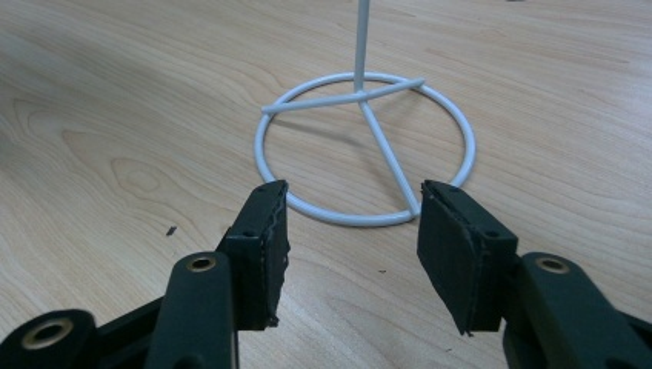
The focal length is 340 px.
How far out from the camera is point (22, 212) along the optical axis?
18.6 centimetres

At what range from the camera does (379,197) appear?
7.15 inches

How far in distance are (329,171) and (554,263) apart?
0.452ft

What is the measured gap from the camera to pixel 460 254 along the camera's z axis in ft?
0.25

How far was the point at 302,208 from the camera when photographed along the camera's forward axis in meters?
0.17

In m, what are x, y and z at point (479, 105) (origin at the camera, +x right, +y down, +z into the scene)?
(0.105, -0.054, 0.229)

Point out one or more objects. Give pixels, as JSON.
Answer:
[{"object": "white wire rack", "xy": [366, 145]}]

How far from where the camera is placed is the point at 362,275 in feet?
0.50

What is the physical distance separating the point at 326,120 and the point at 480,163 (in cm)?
10.0

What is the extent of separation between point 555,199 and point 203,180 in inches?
7.65

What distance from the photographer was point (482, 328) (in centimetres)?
7.5

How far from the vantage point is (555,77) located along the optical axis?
0.25m

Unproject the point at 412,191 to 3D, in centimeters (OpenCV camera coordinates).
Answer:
(4.8, 0.4, 18.3)

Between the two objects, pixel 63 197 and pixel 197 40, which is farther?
pixel 197 40

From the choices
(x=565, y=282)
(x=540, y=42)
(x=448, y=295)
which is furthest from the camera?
(x=540, y=42)

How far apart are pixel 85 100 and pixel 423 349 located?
0.28 m

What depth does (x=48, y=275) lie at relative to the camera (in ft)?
0.53

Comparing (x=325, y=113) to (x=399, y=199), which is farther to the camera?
(x=325, y=113)
